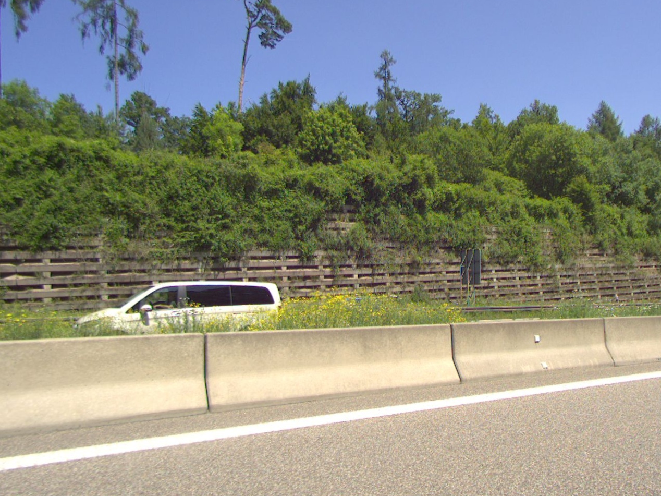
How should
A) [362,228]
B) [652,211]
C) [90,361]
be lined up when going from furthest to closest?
[652,211] > [362,228] > [90,361]

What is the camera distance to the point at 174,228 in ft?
93.5

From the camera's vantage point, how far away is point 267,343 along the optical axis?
611cm

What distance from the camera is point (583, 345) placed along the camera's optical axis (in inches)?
338

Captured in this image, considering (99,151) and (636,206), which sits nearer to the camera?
(99,151)

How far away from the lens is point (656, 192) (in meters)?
49.1

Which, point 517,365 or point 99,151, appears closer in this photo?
point 517,365

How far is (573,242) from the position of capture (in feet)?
143

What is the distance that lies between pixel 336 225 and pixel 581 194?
2515cm

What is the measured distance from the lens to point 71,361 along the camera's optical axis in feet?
17.1

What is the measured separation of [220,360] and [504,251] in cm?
3607

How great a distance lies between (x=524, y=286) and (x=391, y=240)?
40.5 ft

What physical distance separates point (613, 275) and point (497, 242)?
1414 cm

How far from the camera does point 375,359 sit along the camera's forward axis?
675 cm

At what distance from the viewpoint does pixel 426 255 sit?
117 feet

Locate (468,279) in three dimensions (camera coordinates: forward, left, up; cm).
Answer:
(3373, -931, -206)

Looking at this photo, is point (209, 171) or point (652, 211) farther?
point (652, 211)

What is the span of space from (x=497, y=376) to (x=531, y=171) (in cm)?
4875

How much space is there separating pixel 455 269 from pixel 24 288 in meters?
26.0

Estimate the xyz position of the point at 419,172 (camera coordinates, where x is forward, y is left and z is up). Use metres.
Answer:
(36.21, -6.35, 5.13)

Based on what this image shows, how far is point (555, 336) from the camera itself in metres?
8.26

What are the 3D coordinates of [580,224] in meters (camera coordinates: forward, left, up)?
(44.22, -22.28, 2.02)

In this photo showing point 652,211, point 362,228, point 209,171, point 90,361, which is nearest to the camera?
point 90,361
